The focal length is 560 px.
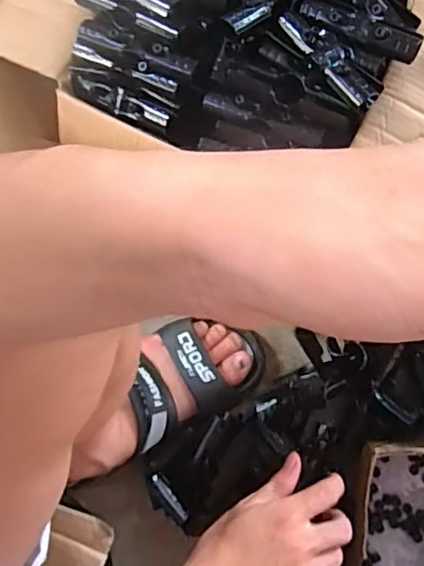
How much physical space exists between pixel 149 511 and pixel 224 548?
22.3 centimetres

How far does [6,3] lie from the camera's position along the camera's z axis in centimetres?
63.7

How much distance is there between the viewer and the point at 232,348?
653 millimetres

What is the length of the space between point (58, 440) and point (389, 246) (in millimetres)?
270

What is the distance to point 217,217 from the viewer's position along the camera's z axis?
0.443ft

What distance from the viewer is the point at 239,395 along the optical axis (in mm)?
639

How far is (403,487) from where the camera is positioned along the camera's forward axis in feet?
2.056

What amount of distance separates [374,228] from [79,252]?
0.269ft

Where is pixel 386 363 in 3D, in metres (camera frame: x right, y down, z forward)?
(0.198, 0.088, 0.617)

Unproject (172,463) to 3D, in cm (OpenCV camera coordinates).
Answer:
(-3.1, 17.4, 61.6)

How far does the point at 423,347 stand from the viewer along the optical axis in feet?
1.990

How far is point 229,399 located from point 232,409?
11 millimetres

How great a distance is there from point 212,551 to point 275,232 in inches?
16.39

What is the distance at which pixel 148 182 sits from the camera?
144mm

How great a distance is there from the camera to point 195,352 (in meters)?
0.638

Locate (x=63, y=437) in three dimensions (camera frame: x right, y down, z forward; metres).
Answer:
(-0.075, 0.080, 0.344)

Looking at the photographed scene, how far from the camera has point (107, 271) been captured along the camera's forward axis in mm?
163
